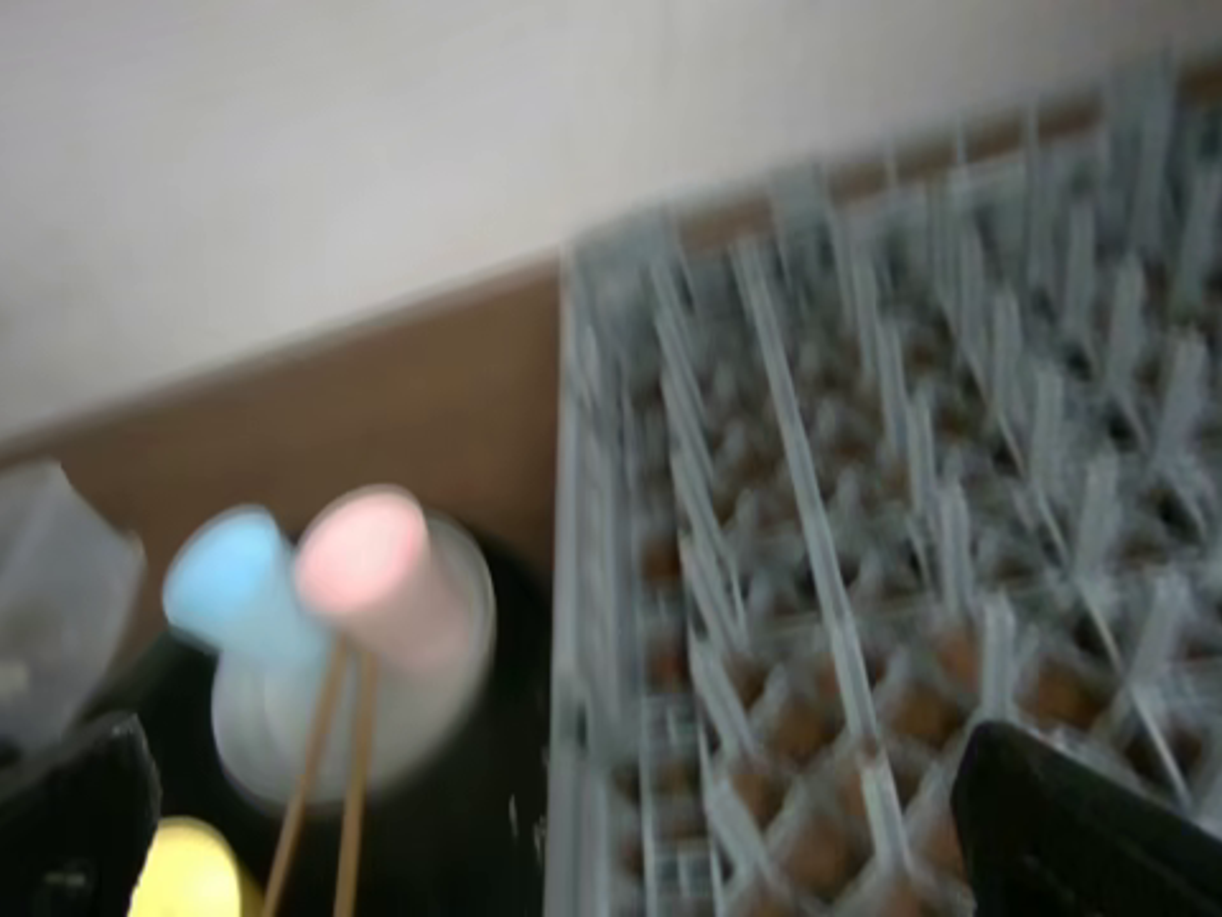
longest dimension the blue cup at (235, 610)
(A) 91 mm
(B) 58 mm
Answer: (A) 91 mm
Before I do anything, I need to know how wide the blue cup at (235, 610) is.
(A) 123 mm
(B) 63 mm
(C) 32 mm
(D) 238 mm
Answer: (B) 63 mm
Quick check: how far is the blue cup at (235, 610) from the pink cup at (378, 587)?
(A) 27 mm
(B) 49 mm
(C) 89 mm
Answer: (C) 89 mm
